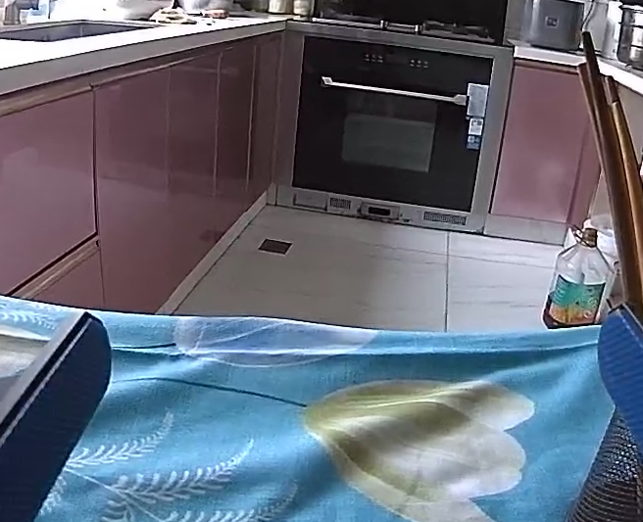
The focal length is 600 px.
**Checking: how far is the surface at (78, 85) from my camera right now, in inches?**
Its depth is about 38.6 inches.

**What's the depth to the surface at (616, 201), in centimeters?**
The camera is 20.5 centimeters from the surface at (616, 201).

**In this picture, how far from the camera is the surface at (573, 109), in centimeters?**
Roughly 213.4 centimeters.

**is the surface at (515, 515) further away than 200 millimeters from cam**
Yep

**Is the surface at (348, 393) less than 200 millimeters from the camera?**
Nope

